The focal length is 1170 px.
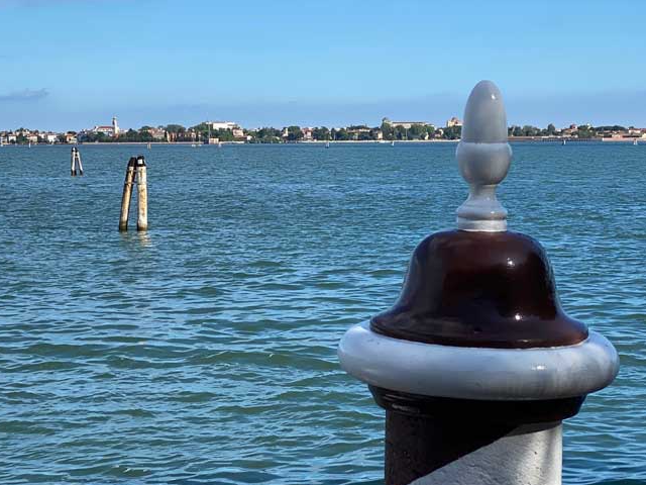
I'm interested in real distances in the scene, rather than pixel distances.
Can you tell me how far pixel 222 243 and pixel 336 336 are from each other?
19.7 metres

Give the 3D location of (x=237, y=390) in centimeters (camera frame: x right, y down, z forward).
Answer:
(-106, 183, 1443)

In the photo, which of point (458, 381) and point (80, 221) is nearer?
point (458, 381)

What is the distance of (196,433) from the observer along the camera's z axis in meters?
12.1

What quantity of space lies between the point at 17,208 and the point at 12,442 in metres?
48.8

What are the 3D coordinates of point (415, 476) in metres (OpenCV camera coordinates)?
(0.20, 0.50, 2.53)

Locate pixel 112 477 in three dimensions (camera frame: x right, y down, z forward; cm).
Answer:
(-189, 211, 1040)

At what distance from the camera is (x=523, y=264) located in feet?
8.21

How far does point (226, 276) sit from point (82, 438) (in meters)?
15.9

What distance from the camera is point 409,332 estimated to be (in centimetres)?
247

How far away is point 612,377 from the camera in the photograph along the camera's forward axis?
2505 millimetres

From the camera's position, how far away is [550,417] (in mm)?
2476

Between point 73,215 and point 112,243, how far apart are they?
15.7m

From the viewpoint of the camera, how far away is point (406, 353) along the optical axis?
239 centimetres

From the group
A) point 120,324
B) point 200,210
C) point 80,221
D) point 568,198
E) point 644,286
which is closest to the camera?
point 120,324

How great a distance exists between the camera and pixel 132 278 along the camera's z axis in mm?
27495

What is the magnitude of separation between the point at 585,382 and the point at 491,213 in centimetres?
43

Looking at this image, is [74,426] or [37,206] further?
[37,206]

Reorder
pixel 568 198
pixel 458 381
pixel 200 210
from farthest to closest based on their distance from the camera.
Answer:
pixel 568 198, pixel 200 210, pixel 458 381

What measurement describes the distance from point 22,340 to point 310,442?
26.5 feet

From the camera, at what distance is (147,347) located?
17.7 m

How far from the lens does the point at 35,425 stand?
1241 cm

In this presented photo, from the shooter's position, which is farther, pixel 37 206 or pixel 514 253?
pixel 37 206
